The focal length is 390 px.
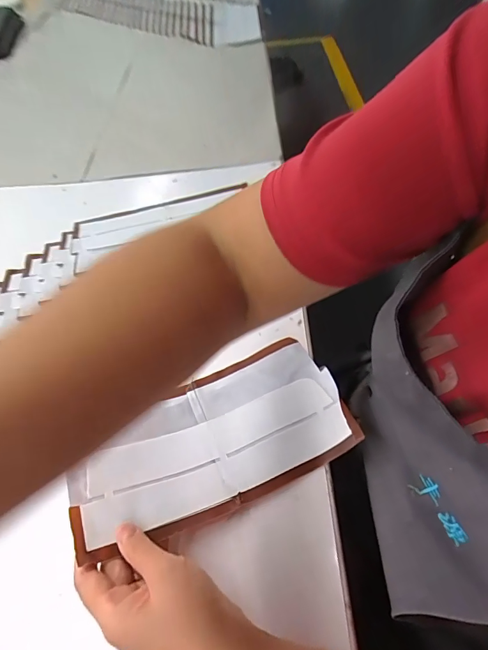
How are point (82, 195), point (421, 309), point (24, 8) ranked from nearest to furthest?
point (421, 309)
point (82, 195)
point (24, 8)

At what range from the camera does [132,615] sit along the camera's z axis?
0.761 feet

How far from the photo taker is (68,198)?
0.593 m

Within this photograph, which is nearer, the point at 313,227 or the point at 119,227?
the point at 313,227

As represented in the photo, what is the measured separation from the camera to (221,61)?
0.845m

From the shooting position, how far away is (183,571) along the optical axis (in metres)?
0.245

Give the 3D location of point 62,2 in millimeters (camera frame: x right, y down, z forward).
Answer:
(-533, -950, 1145)

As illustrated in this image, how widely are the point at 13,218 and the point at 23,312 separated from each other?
8.09 inches

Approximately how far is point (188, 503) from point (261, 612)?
0.089 meters

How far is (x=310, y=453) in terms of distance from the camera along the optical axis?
13.12 inches

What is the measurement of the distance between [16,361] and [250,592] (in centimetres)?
23.3

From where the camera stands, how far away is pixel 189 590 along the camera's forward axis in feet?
0.776

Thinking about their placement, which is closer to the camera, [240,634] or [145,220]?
[240,634]

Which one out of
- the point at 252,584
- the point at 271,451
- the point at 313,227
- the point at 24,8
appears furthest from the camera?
the point at 24,8

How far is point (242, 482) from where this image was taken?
321mm

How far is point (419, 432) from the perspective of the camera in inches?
8.62

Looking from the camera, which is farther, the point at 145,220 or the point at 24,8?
the point at 24,8

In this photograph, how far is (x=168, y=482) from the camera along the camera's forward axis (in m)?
0.313

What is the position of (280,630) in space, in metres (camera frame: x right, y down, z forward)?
(0.025, 0.204, 0.260)

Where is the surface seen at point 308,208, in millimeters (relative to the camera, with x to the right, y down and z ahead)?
(33, -60, 200)

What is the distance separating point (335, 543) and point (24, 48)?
1.211m

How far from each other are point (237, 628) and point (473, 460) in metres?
0.168

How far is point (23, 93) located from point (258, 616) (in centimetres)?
121.0
